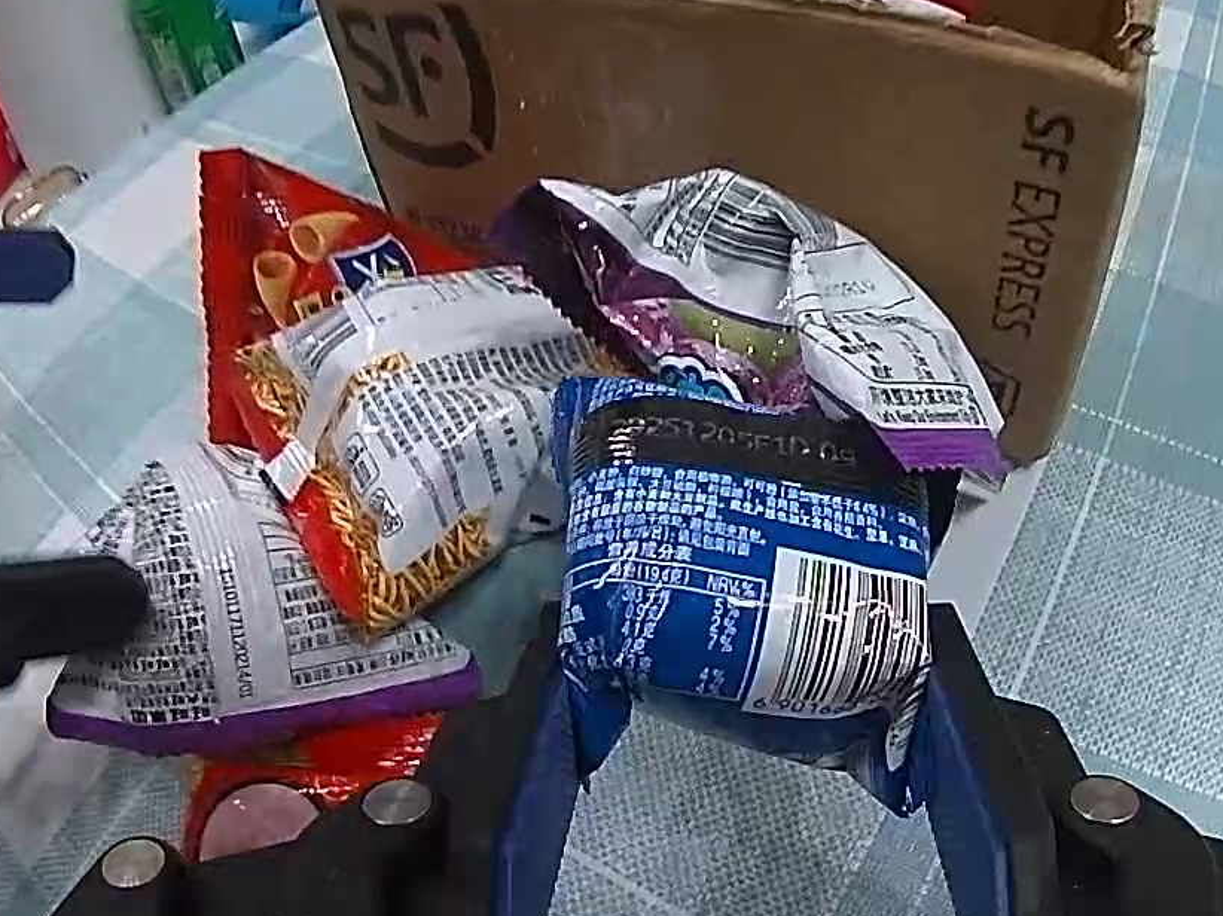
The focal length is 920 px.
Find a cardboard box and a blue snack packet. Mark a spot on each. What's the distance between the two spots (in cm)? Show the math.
Cardboard box: at (493, 58), depth ≈ 19.9 cm
Blue snack packet: at (749, 555), depth ≈ 10.2 cm
Offset in the image plane ≈ 11.6 cm
Depth offset = 19.9 - 10.2 = 9.7 cm
Total distance = √(offset in the image plane² + depth offset²) = √(11.6² + 9.7²) = 15.1 cm
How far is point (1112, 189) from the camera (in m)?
0.15
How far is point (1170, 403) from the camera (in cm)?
23.0
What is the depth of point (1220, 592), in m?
0.19
